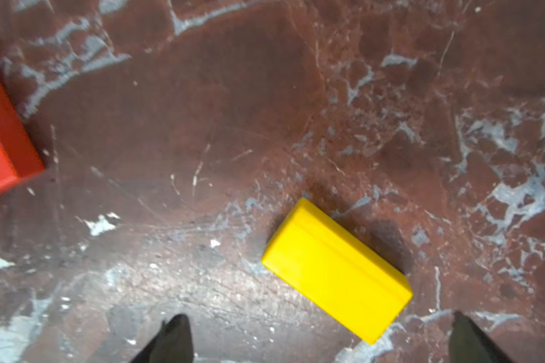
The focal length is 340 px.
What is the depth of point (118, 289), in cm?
15.7
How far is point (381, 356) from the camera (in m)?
0.162
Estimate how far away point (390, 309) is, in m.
0.143
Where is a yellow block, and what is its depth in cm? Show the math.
Position in the image: (314, 254)
Opposite edges: (279, 227), (395, 318)
Apparent size = sqrt((395 - 279)**2 + (318 - 227)**2) = 147 px
True size ~ 6.1 cm
Depth = focal length * true size / apparent size = 340 * 6.1 / 147 = 14.1 cm
